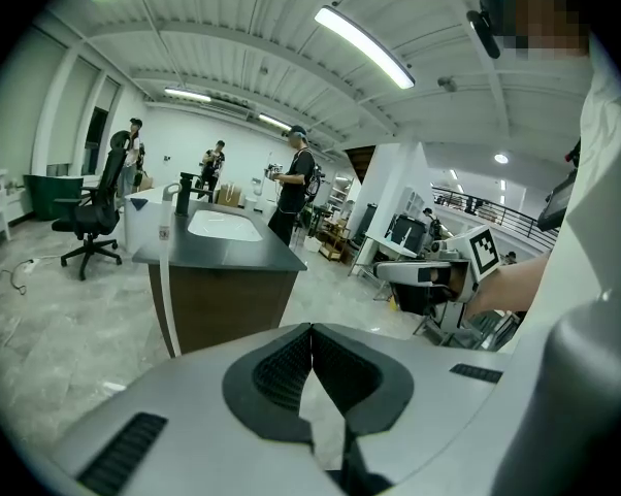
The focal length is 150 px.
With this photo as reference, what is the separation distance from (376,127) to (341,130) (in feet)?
3.533

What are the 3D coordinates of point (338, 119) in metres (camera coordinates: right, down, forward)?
(0.644, -2.904, 2.902)

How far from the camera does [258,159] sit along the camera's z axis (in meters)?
4.259

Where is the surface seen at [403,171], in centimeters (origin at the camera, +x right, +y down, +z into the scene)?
(156.9, -128.5, 225.2)

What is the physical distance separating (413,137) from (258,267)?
3122 millimetres

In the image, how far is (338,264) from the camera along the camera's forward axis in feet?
9.582

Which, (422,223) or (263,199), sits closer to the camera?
(422,223)

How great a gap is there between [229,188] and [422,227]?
14.848 ft

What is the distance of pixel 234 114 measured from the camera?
3183 mm

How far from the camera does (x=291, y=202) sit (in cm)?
136.7

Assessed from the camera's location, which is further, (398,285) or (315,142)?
(315,142)

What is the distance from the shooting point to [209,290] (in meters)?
0.403

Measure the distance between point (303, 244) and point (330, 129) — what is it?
3143mm

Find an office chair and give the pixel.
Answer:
[92,217]

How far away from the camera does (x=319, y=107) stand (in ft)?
8.800

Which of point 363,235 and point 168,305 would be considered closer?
point 168,305

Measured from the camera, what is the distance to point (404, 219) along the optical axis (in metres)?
2.601

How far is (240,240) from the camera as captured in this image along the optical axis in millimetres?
527
